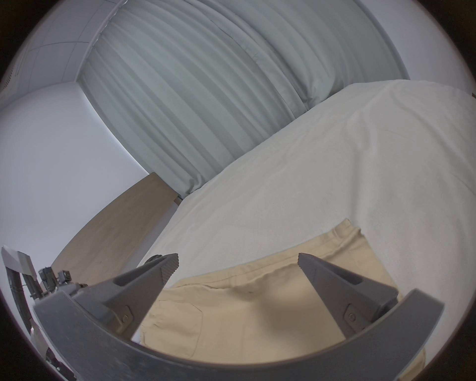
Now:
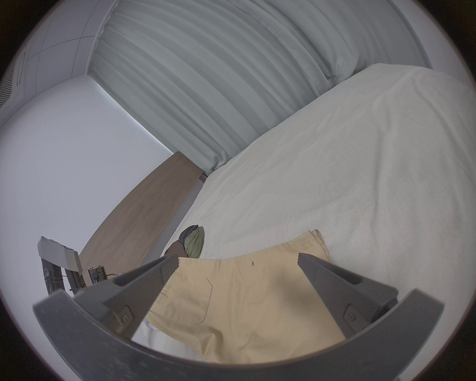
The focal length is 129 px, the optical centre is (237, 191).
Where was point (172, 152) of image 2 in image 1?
[147, 173]
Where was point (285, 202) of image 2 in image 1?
[245, 237]
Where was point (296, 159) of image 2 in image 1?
[263, 186]
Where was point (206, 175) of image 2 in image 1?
[181, 198]
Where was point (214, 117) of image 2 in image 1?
[190, 140]
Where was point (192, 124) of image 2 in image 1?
[169, 145]
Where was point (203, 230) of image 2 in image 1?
hidden
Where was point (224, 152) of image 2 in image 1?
[200, 176]
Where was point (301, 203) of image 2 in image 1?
[261, 241]
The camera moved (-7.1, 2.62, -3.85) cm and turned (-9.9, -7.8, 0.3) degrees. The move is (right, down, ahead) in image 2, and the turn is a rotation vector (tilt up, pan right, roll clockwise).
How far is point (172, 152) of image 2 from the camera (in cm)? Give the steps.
Match in image 1: (147, 173)
Lens distortion: too large to triangulate
Depth ≈ 136.3 cm
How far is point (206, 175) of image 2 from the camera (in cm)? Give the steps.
Match in image 1: (181, 198)
Lens distortion: small
With the camera's turn undone = (181, 198) rotated by (9.9, 7.8, -0.3) degrees = (201, 176)
Shift in x = 201 − 206 = -5 px, too small to triangulate
Depth ≈ 148.4 cm
